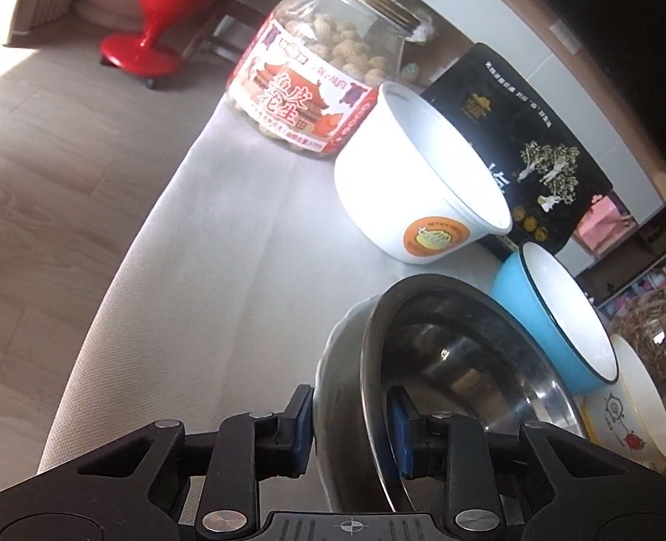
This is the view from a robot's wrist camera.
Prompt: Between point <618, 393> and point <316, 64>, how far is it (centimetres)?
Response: 37.4 centimeters.

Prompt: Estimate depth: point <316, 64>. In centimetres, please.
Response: 28.8 centimeters.

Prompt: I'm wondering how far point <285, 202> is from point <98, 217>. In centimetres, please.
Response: 54.9 centimeters.

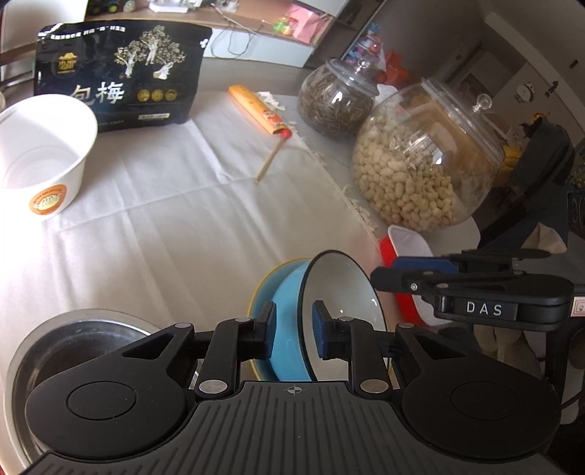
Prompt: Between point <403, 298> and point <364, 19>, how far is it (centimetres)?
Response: 259.2 centimeters.

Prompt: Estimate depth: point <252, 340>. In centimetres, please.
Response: 9.5 centimeters.

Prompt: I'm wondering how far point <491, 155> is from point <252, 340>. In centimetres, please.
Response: 47.0 centimeters.

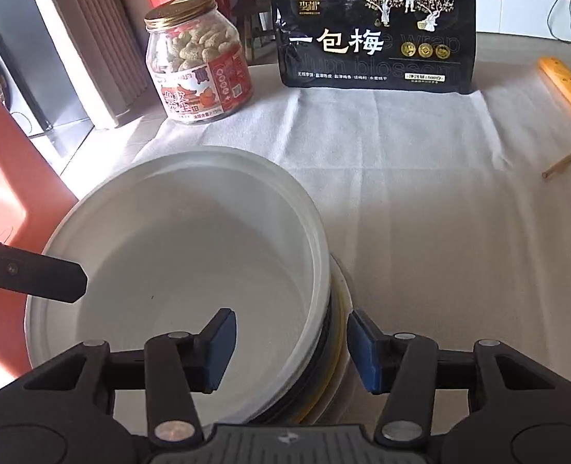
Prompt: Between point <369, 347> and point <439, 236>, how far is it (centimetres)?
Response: 22.9 centimeters.

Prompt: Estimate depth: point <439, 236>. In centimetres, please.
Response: 29.7 centimeters.

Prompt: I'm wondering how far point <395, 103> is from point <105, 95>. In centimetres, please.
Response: 118.8 centimeters.

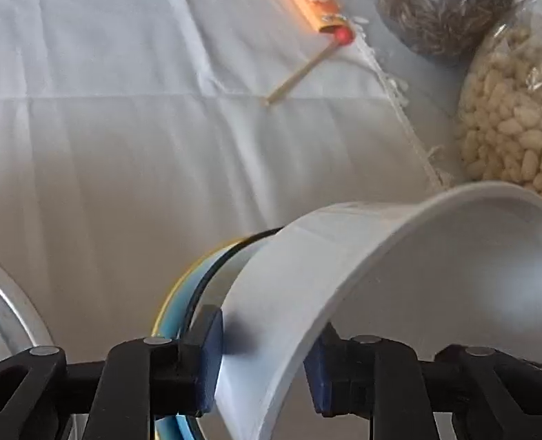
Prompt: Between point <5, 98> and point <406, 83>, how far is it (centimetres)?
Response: 38.8 centimeters.

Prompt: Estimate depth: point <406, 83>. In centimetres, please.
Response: 51.6 centimeters.

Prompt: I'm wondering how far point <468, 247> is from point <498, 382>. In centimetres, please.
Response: 11.4 centimeters.

